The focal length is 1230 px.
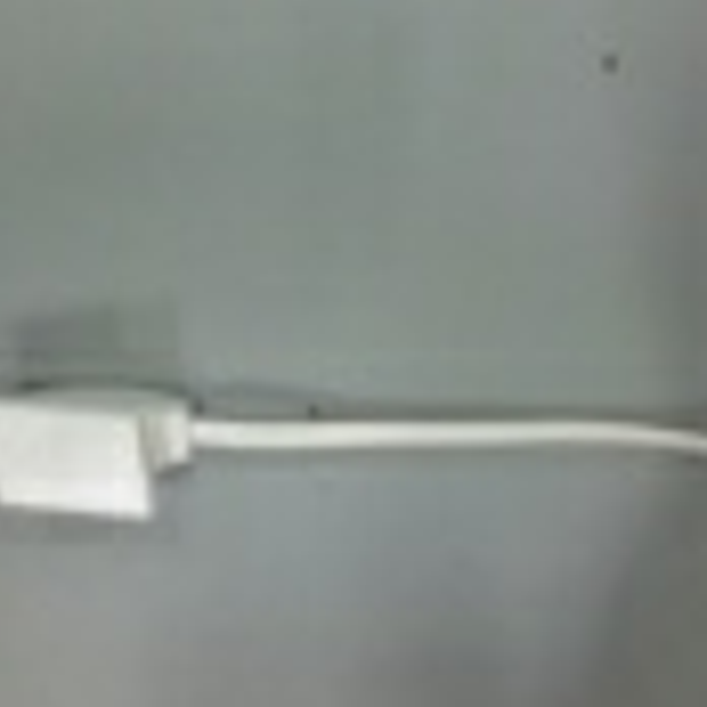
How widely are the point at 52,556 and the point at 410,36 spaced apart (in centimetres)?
18.3

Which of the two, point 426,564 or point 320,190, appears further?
point 426,564

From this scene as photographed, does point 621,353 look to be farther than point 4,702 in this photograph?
No

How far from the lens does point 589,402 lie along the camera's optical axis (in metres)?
0.340

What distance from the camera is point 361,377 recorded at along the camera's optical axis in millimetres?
339

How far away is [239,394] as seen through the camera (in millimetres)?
342

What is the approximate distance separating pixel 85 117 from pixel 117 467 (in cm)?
9.1

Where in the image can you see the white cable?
[507, 434]

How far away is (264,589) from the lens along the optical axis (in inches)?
14.55

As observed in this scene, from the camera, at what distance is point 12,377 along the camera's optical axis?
0.342 metres

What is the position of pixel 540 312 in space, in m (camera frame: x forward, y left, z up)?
(0.331, -0.051, 0.011)

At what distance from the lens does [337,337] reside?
335 millimetres

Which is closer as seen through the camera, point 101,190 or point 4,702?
point 101,190

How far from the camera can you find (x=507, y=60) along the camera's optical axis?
1.003ft

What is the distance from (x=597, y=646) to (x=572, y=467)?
6.2 centimetres

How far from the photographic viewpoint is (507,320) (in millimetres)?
332

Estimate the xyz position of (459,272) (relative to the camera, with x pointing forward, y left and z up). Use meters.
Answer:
(0.327, -0.028, 0.022)

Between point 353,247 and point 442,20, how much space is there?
0.205 feet
